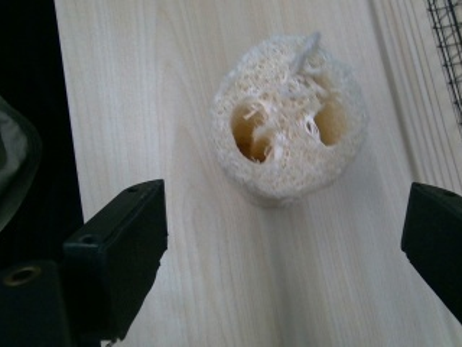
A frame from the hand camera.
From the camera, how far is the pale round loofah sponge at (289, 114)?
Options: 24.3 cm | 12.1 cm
12.1 cm
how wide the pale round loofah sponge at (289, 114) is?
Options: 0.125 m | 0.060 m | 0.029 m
0.060 m
